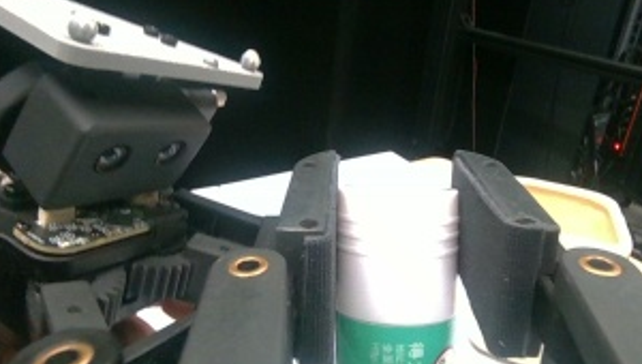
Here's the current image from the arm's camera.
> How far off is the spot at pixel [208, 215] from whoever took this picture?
approximately 0.17 metres
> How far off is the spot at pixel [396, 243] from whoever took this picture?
approximately 0.09 metres
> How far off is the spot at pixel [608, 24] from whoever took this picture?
approximately 1.29 metres
